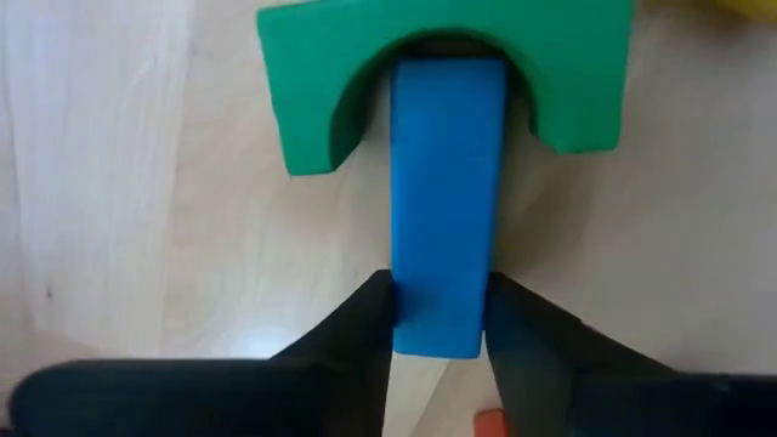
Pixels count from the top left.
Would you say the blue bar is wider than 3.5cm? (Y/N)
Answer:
N.
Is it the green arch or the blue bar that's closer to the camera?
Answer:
The green arch.
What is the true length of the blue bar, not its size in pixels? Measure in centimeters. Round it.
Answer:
Around 7cm.
